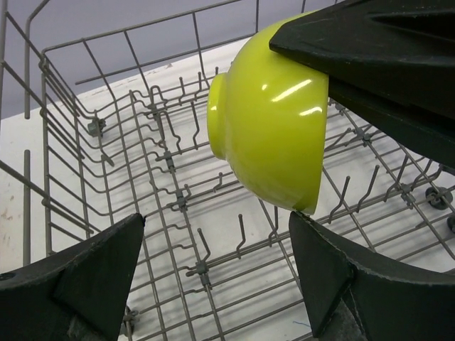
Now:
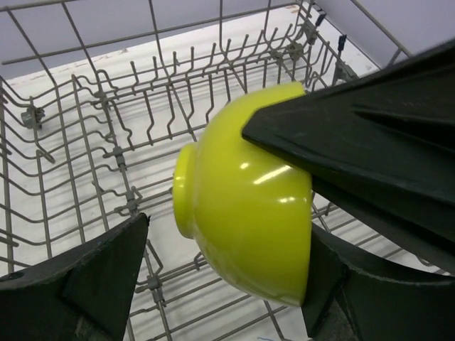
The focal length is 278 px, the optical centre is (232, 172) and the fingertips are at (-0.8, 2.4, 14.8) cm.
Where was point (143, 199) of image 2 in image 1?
[190, 196]
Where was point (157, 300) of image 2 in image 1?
[204, 283]
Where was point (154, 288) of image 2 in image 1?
[202, 272]
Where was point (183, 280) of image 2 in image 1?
[226, 268]
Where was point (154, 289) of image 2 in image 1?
[202, 274]
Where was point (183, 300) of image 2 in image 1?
[226, 285]
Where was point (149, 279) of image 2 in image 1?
[197, 265]
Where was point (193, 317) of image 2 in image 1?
[235, 299]
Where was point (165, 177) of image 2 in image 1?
[208, 178]
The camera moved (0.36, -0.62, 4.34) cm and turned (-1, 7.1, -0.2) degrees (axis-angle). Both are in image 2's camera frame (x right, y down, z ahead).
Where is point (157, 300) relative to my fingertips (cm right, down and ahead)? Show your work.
Match in image 1: (204, 283)
Lens distortion: small
Without the rotation = (204, 283) rotated by (1, -7.1, 0.2) degrees = (169, 279)
Shift in y = 279 - 300 = -21 px
Pixels from centre = 279 - 172 = 107 px
Depth = (focal length * move down - pixels from centre * move ahead) / shift = (278 * (-0.62) - 107 * 4.34) / (-21) = (-172.36 - 464.38) / (-21) = -636.74 / (-21) = 30.3 cm
Right of the camera = (x - centre x) * depth / focal length = (157 - 232) * 30.3 / 278 = -8.2 cm
Down from the camera = (y - centre y) * depth / focal length = (300 - 172) * 30.3 / 278 = 14.0 cm
From the fingertips = (right, down, depth) - fingertips = (-8.2, 14.0, 30.3) - (-0.8, 2.4, 14.8) = (-7.4, 11.6, 15.5) cm
Between the fingers? no
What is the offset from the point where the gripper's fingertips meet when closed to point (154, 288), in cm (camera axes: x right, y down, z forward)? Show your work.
Match in image 1: (202, 272)
Lens distortion: small
Without the rotation = (202, 272) rotated by (1, -7.1, 0.2) degrees = (166, 268)
Shift in y = 268 - 288 = -20 px
Pixels from centre = 268 - 172 = 96 px
Depth = (focal length * move down - pixels from centre * move ahead) / shift = (278 * (-0.62) - 96 * 4.34) / (-20) = (-172.36 - 416.64) / (-20) = -589 / (-20) = 29.4 cm
Right of the camera = (x - centre x) * depth / focal length = (154 - 232) * 29.4 / 278 = -8.2 cm
Down from the camera = (y - centre y) * depth / focal length = (288 - 172) * 29.4 / 278 = 12.3 cm
From the fingertips = (right, down, depth) - fingertips = (-8.2, 12.3, 29.4) - (-0.8, 2.4, 14.8) = (-7.4, 9.9, 14.6) cm
Between the fingers? no
